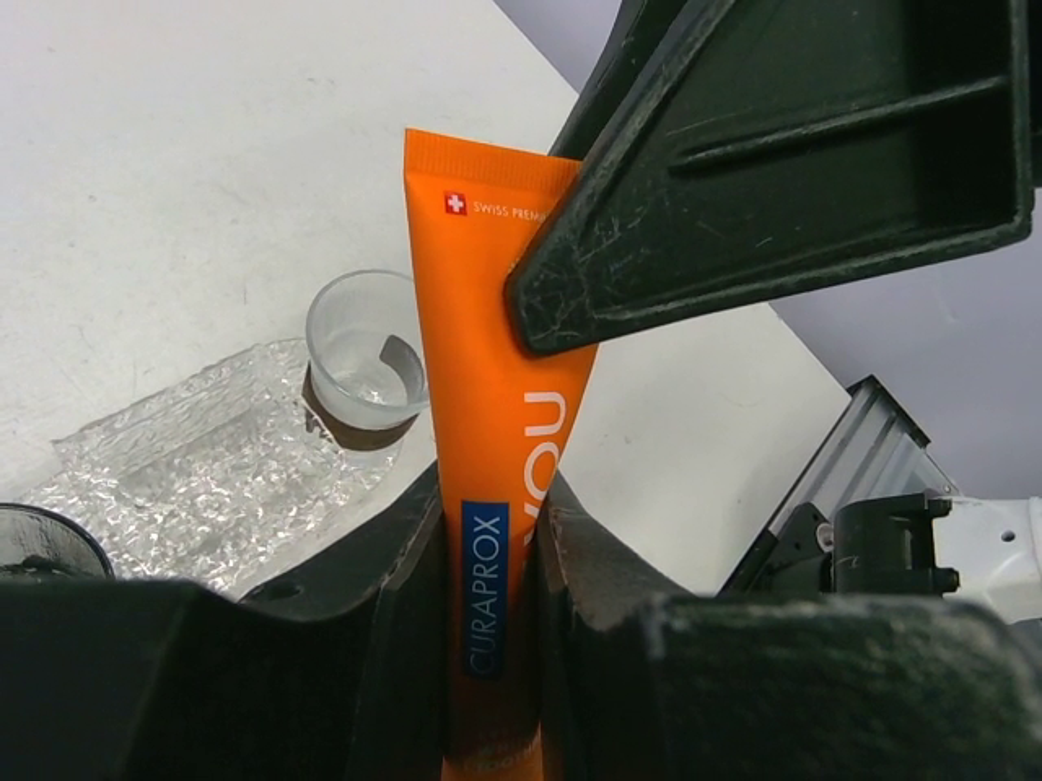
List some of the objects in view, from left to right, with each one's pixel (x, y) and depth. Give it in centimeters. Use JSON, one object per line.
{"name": "bubble wrap sheet", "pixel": [217, 479], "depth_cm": 36.6}
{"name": "clear plastic cup", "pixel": [367, 366], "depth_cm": 40.7}

